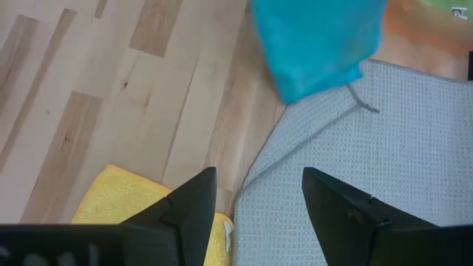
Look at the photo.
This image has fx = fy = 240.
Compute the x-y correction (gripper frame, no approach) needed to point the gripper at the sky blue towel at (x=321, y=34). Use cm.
9.3 centimetres to the right, 6.8 centimetres up
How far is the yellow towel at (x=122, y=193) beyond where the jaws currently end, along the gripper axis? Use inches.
5.5 inches
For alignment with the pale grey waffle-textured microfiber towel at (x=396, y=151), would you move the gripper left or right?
Right
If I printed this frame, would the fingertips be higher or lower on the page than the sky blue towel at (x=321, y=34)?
Lower
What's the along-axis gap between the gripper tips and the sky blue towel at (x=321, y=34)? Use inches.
8.9 inches
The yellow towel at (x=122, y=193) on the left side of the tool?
Yes
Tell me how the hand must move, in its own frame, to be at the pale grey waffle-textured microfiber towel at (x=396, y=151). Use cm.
22.9 centimetres to the right, 9.4 centimetres down, 23.2 centimetres forward
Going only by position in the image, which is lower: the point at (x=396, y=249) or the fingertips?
The point at (x=396, y=249)
